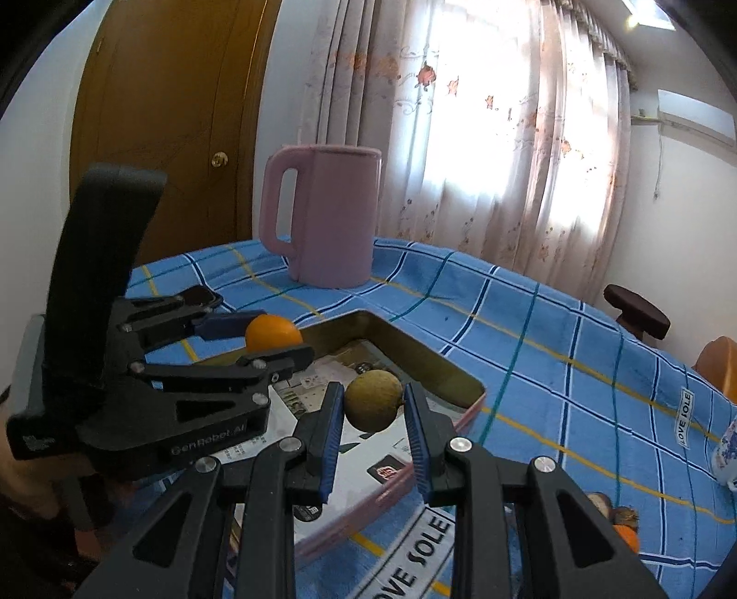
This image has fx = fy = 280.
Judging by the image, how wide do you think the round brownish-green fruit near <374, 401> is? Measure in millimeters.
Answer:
23 millimetres.
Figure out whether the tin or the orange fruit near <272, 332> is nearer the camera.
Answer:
The orange fruit.
